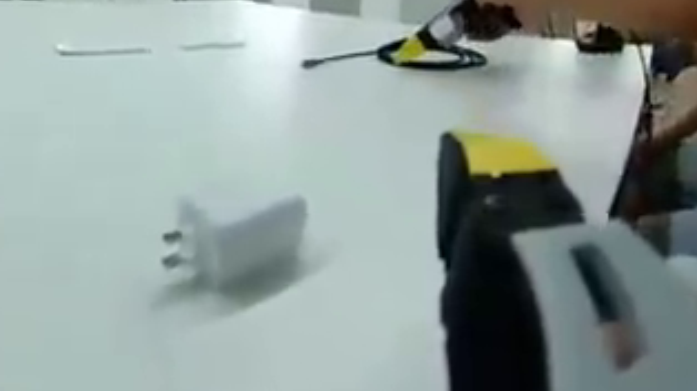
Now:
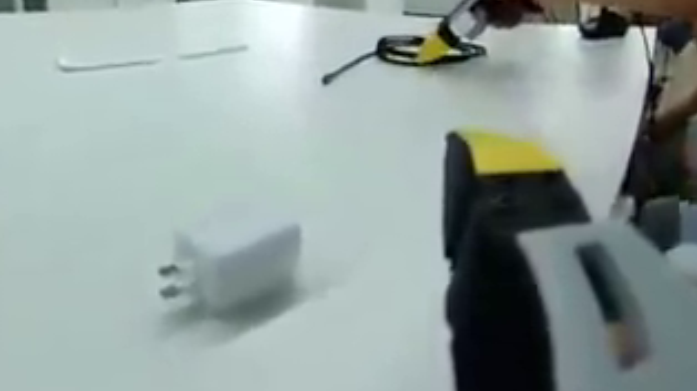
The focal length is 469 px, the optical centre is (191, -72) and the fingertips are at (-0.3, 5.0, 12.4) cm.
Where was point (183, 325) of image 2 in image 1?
[185, 297]
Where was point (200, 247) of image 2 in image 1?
[204, 213]
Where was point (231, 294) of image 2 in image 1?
[236, 264]
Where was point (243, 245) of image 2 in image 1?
[246, 216]
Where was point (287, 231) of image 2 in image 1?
[292, 202]
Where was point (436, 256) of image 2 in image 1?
[431, 255]
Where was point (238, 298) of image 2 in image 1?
[243, 268]
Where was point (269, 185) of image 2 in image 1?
[268, 168]
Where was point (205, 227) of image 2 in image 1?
[210, 195]
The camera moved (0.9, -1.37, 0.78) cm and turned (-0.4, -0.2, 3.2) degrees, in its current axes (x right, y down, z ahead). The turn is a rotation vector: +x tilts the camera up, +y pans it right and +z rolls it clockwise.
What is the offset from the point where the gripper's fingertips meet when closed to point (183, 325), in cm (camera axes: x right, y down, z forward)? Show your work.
In image 1: (185, 297)
Lens distortion: too large to triangulate
Estimated depth ~ 13.9 cm
Right of the camera ~ -0.3 cm
Down from the camera ~ 16.1 cm
Offset = (right, down, depth) - fingertips = (-0.3, 16.1, 13.9) - (-0.3, 5.0, 12.4) = (0.0, 11.1, 1.5) cm
Between the fingers? no
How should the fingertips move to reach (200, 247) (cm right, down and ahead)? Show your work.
In image 1: (204, 213)
Lens distortion: too large to triangulate
Estimated depth ~ 15.6 cm
Right of the camera ~ 0.4 cm
Down from the camera ~ 12.8 cm
Offset = (right, down, depth) - fingertips = (0.4, 12.8, 15.6) - (-0.3, 5.0, 12.4) = (0.7, 7.8, 3.2) cm
Between the fingers? no
